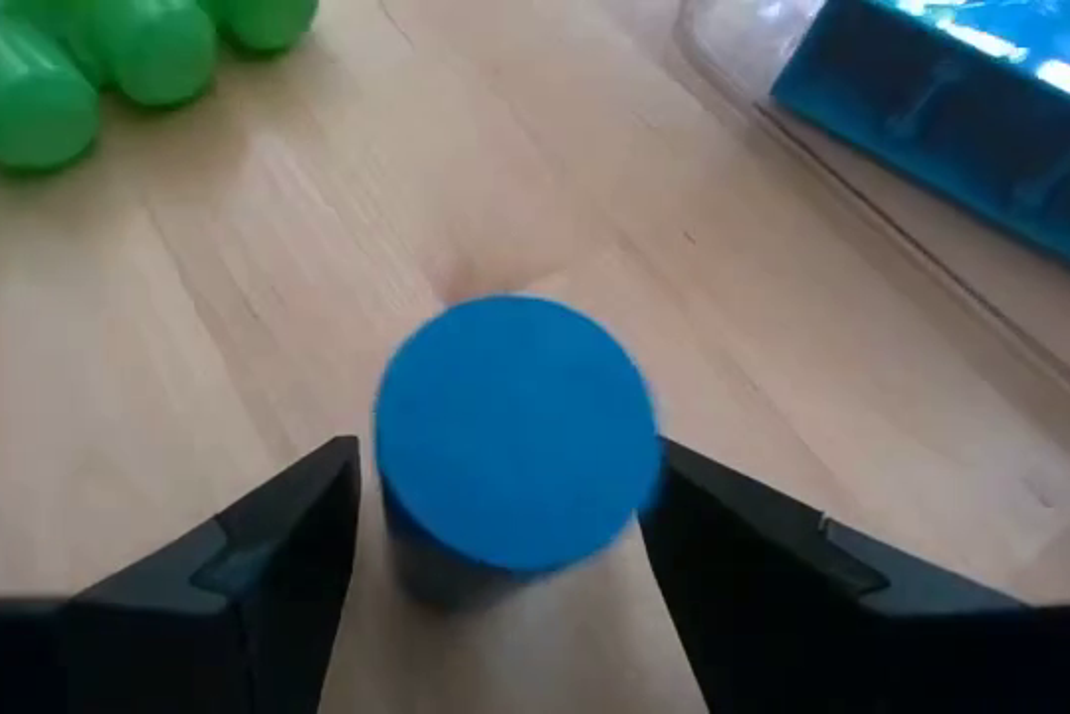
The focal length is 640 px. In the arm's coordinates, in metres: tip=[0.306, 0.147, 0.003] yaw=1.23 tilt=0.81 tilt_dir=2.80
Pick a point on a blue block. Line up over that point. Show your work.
Blue block: pixel (938, 82)
Spot straight below the gripper: (512, 467)
Offset right in the image ≈ 0.100 m
Offset up in the image ≈ 0.089 m
Image right, in the arm's axes = (cos(yaw), sin(yaw)) = (cos(1.23), sin(1.23)) = (0.334, 0.942)
Image up, in the arm's axes = (-sin(yaw), cos(yaw)) = (-0.942, 0.334)
Move = offset right × image right + offset up × image up = 0.100 × (0.334, 0.942) + 0.089 × (-0.942, 0.334) = (-0.050, 0.124) m
Target = tip + move = (0.306, 0.147) + (-0.050, 0.124) = (0.256, 0.271) m
Distance to move = √((-0.050)² + 0.124²) = 0.134 m
Lined up already (within 0.02 m)? 0.134 ≥ 0.02, so no
